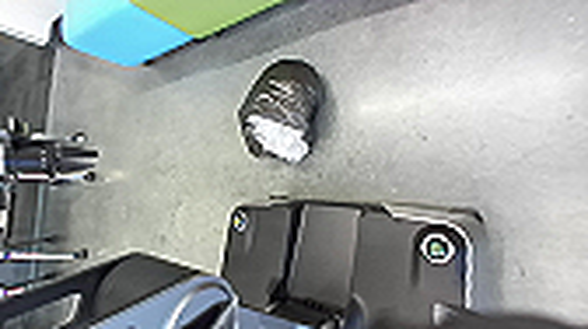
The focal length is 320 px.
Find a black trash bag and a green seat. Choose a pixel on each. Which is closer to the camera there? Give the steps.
Black trash bag: at (285, 99), depth ≈ 99.3 cm
Green seat: at (201, 19), depth ≈ 128.9 cm
Comparison: 99.3 < 128.9
Answer: black trash bag
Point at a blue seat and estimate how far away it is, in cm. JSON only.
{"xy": [110, 29], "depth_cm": 136.4}
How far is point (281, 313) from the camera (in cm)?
73.2
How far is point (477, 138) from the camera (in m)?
0.86
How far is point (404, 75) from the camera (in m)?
0.99
